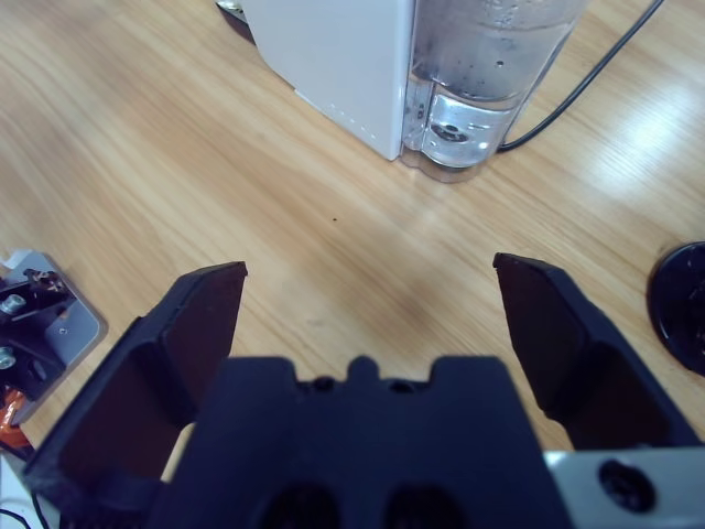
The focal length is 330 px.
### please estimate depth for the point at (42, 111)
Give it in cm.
33.3

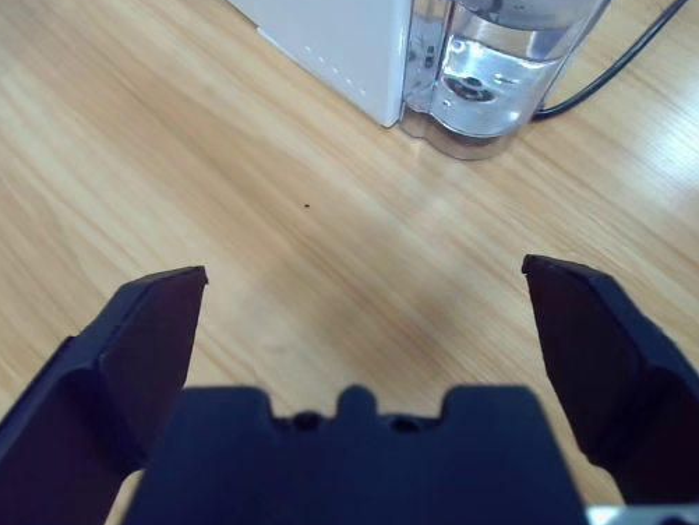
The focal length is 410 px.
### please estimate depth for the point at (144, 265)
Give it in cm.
25.7

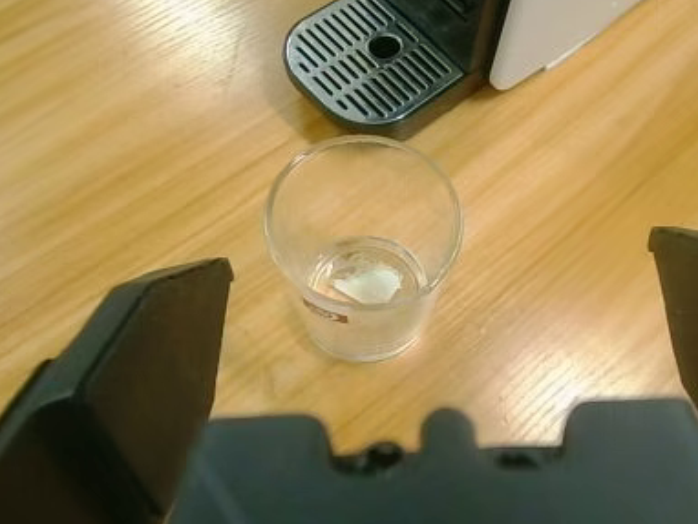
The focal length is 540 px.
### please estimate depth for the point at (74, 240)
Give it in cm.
28.9

